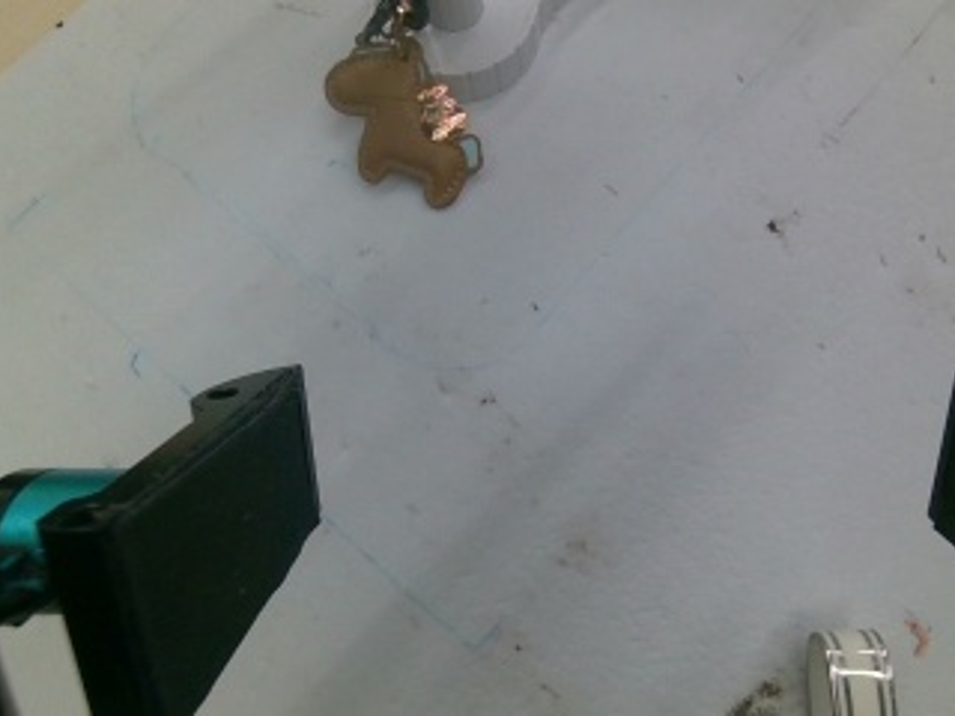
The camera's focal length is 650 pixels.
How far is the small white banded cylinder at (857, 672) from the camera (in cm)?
17.4
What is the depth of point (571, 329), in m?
0.21
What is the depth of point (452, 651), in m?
0.19
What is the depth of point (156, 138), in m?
0.23
